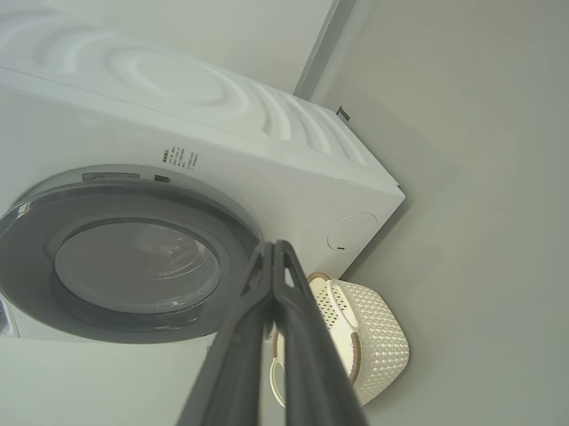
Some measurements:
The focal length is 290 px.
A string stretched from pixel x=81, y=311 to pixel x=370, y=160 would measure sixty-seven centimetres.
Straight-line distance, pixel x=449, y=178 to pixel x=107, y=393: one hundred forty-three centimetres.
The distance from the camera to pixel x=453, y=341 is forty-five centimetres.
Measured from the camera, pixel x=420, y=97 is sixty centimetres away.
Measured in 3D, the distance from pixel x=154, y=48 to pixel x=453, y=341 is seventy-six centimetres.
